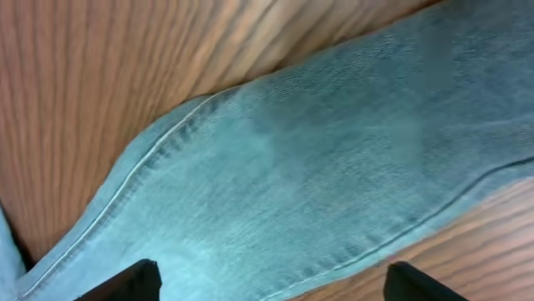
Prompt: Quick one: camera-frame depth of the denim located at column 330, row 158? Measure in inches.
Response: 6.2

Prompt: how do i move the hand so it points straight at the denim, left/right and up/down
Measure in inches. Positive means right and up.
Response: [+1.2, +0.4]

